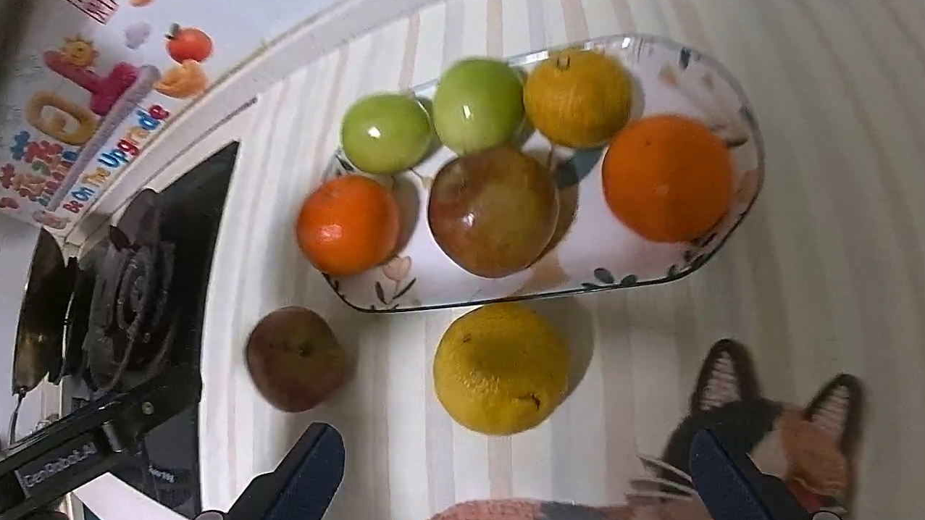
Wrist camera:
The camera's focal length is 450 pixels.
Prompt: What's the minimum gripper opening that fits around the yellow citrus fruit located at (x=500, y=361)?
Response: 2.3in.

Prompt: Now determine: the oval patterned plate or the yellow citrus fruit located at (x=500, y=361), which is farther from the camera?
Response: The oval patterned plate.

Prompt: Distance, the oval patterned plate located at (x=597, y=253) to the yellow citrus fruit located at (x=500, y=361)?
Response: 3.2in.

